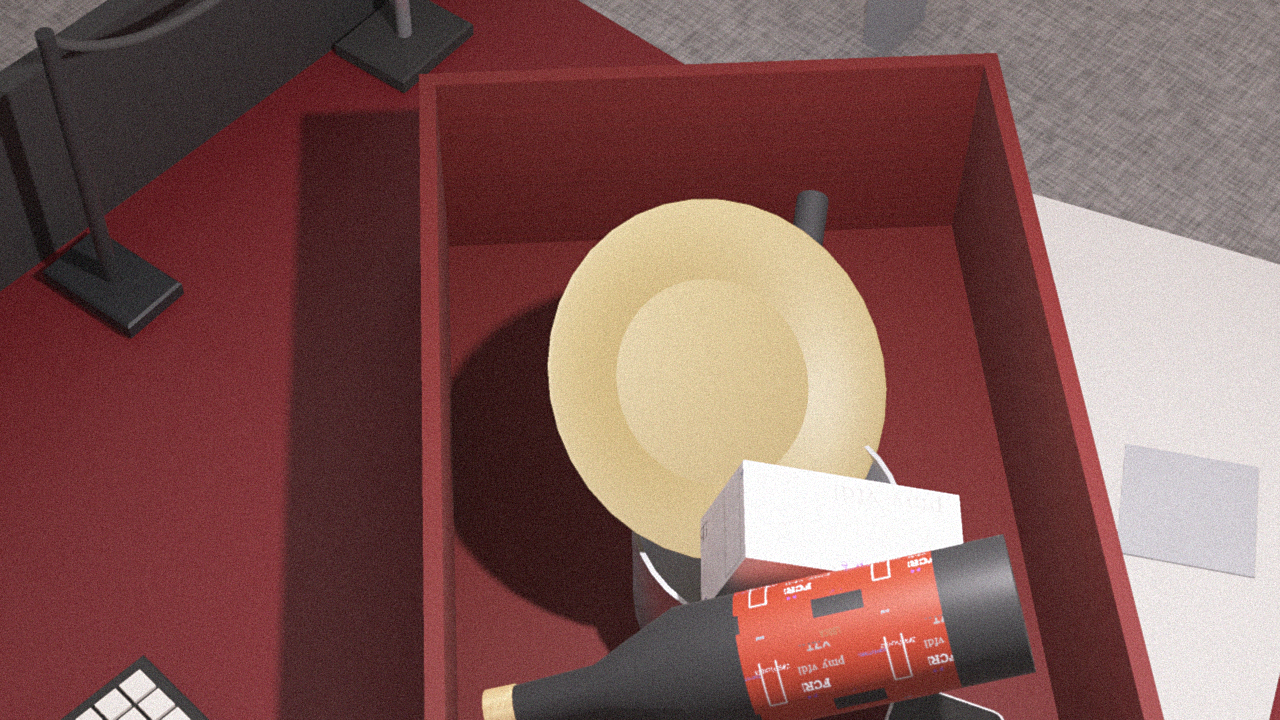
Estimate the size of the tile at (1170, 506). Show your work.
True size ≈ 9.1 cm
Edges: (1121, 498), (1256, 522)
Size in the image = √((1256 − 1121)² + (522 − 498)²) = 137 px
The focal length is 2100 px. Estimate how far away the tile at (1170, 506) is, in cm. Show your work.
Depth = focal length × true size ÷ size in the image = 2100 × 9.1 ÷ 137 = 139.5 cm
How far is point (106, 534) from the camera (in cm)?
140.4
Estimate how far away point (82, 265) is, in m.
1.529
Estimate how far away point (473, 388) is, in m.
1.481
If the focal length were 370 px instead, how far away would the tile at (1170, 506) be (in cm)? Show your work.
Depth = focal length × true size ÷ size in the image = 370 × 9.1 ÷ 137 = 24.6 cm
